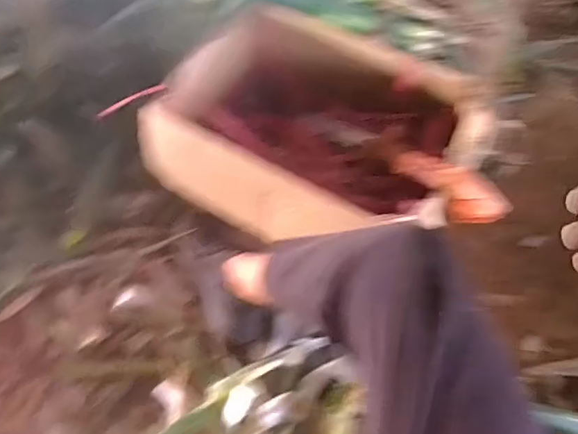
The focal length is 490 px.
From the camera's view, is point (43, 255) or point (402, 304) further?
point (43, 255)

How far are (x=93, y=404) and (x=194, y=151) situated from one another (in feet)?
1.354

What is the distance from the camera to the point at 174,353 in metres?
0.756

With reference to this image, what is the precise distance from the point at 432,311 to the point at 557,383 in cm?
45.3

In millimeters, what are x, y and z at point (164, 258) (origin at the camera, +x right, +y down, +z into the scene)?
(-224, 75, 871)

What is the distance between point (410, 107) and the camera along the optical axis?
2.630 ft

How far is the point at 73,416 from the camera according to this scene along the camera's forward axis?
0.698m

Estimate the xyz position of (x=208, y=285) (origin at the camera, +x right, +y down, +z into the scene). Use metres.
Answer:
(-0.130, 0.110, 0.777)

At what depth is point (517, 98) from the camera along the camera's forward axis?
105.8cm

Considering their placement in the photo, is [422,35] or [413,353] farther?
[422,35]

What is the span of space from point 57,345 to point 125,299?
0.426 feet

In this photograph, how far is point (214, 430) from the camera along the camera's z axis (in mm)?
677

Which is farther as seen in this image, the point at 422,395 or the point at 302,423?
the point at 302,423

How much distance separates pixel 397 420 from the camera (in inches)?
14.98

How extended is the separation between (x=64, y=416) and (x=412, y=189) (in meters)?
0.614

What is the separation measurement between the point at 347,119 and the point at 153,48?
0.429 meters

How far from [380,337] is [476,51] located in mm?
805

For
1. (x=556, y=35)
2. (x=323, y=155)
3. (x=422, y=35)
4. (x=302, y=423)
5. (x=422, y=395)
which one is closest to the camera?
(x=422, y=395)

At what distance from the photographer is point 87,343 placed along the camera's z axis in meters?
0.761

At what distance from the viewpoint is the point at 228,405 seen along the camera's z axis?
671 millimetres

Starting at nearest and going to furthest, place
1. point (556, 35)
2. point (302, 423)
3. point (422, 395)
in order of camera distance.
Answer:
point (422, 395) < point (302, 423) < point (556, 35)

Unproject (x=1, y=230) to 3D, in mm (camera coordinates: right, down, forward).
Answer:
(-512, 24, 851)

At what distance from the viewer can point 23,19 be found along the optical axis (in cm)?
99.5
